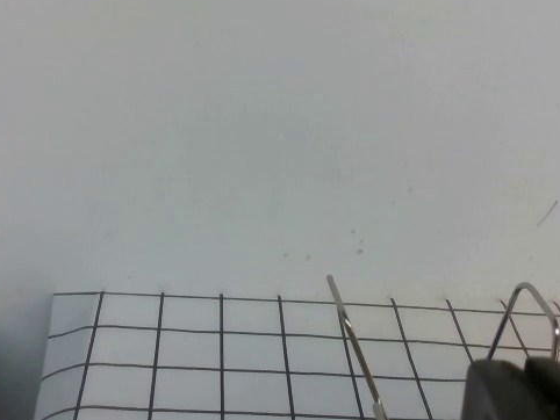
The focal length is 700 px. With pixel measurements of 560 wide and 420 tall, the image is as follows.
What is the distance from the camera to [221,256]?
0.605 metres

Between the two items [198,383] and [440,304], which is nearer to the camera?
[198,383]

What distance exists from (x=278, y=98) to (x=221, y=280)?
17.8cm

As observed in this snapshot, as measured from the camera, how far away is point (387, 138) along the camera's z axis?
560 millimetres

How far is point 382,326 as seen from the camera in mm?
610

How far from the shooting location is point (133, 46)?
1.640ft

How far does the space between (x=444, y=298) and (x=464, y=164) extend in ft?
0.456

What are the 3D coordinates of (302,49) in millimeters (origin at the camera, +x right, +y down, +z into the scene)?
(16, -116, 514)

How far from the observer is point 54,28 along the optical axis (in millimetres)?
487

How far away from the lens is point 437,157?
0.574 metres

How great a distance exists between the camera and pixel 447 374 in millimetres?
562

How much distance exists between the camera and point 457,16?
0.513 meters

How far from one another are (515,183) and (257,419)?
28.7 centimetres

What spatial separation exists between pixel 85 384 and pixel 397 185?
29.3 centimetres

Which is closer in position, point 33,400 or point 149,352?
point 149,352

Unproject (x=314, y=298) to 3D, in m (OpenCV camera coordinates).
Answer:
(0.031, 0.081, 0.637)

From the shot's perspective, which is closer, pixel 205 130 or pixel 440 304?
pixel 205 130

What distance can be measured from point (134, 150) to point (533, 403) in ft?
1.565

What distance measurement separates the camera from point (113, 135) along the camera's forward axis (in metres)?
0.534

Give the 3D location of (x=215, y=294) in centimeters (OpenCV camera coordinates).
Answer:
(-5.8, 7.6, 62.5)

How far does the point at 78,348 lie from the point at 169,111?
20.2 cm
